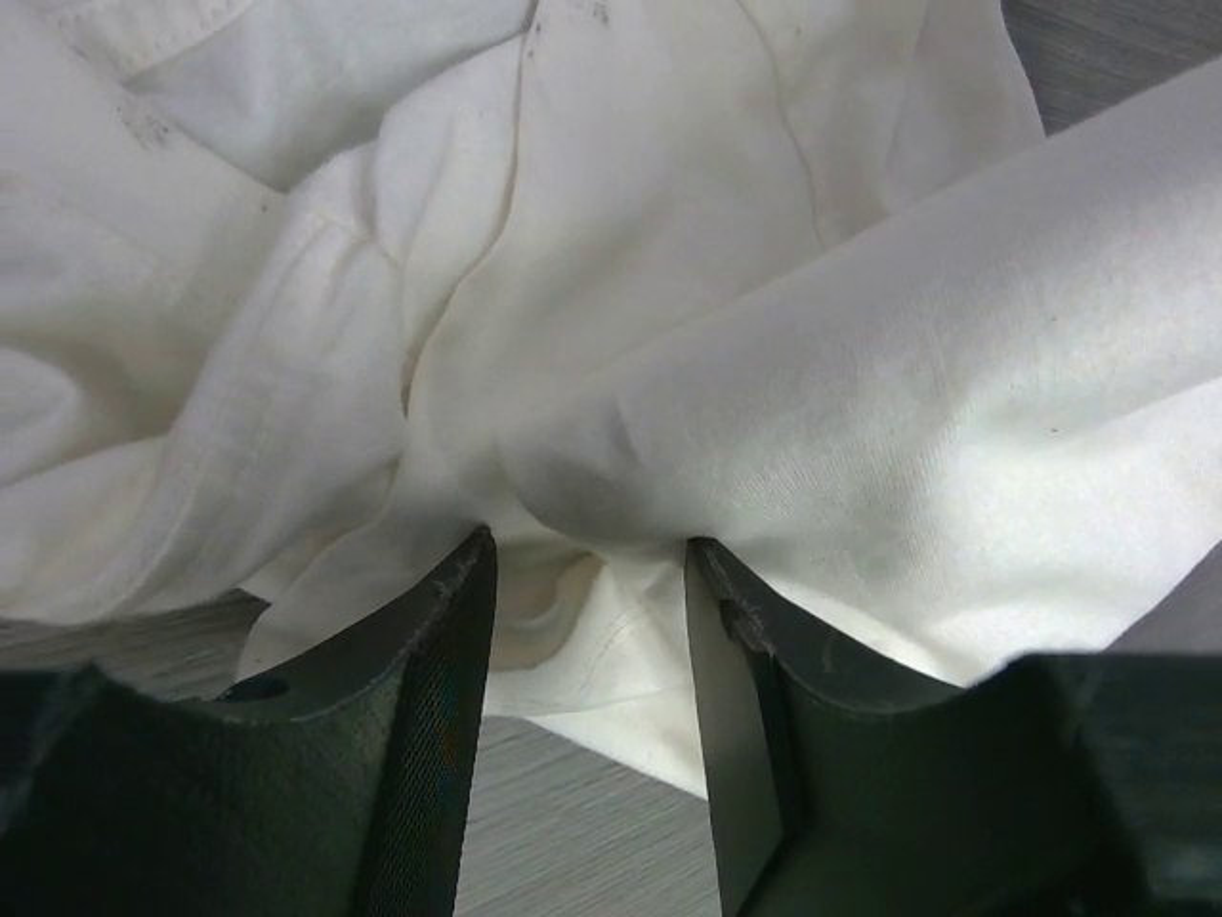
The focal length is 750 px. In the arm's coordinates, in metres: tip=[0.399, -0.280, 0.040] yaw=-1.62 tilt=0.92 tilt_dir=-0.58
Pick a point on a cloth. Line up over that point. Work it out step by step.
Cloth: pixel (592, 314)
Where the gripper would land: (586, 551)
Error right in the image ≈ 0.008 m
Error up in the image ≈ 0.047 m
Image right, in the arm's axes = (cos(yaw), sin(yaw)) = (cos(-1.62), sin(-1.62)) = (-0.049, -0.999)
Image up, in the arm's axes = (-sin(yaw), cos(yaw)) = (0.999, -0.049)
Move = error right × image right + error up × image up = 0.008 × (-0.049, -0.999) + 0.047 × (0.999, -0.049) = (0.047, -0.010) m
Target = tip + move = (0.399, -0.280) + (0.047, -0.010) = (0.446, -0.290) m
Length of the move = √(0.047² + (-0.010)²) = 0.048 m
Lined up already (within 0.02 m)? 0.048 ≥ 0.02, so no
